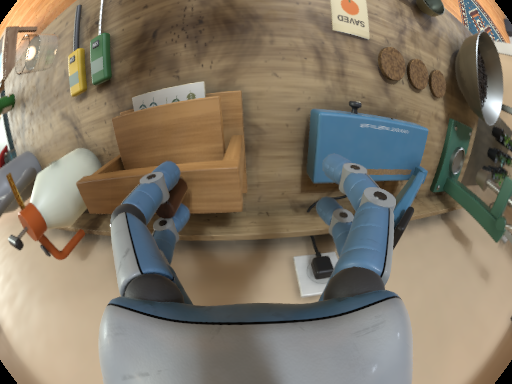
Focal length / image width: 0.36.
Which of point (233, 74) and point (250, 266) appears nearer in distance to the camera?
point (233, 74)

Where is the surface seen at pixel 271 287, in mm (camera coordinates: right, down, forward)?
(26, 157, 276)

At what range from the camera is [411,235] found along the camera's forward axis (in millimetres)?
333

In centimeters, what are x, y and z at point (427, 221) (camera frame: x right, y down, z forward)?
(49.2, 8.5, 36.2)

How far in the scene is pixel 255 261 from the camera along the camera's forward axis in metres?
0.324

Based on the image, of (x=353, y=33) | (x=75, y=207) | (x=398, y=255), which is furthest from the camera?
(x=398, y=255)

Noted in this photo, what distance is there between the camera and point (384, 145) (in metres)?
0.260

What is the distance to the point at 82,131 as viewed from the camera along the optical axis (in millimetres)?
264

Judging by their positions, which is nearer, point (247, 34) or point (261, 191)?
point (247, 34)

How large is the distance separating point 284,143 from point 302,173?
0.070 metres

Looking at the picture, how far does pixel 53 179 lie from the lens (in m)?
0.183

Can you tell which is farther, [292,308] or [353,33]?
[353,33]

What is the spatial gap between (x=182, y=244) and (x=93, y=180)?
24.2 cm

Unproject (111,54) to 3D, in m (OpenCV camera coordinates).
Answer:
(-0.266, -0.253, 0.196)

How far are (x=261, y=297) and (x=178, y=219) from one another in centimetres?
20.8

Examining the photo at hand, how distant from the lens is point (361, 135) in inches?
9.95

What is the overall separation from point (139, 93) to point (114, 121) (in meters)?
0.083

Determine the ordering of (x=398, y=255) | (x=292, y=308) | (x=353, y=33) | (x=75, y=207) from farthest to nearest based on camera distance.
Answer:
(x=398, y=255) > (x=75, y=207) > (x=353, y=33) > (x=292, y=308)

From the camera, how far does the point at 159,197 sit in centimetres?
9.5

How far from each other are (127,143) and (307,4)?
0.361 meters

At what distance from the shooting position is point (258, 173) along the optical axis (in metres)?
0.340

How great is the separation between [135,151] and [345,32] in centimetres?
38.7

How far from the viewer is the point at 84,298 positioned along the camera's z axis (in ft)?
0.686
